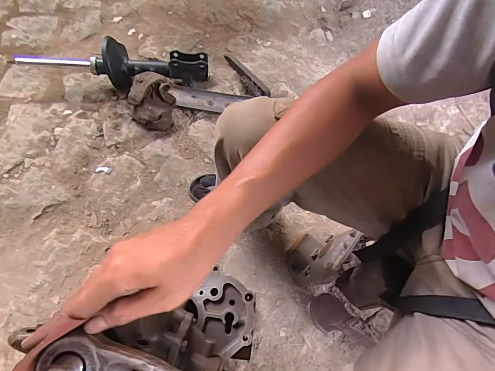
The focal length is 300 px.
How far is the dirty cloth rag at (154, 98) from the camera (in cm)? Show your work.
Edge pixels: (150, 72), (150, 130)
Real size ≈ 18.4 cm
Size in the image = 130 - 72 = 58 px
Distance from the camera = focal length * real size / size in the image = 300 * 18.4 / 58 = 95.2 cm
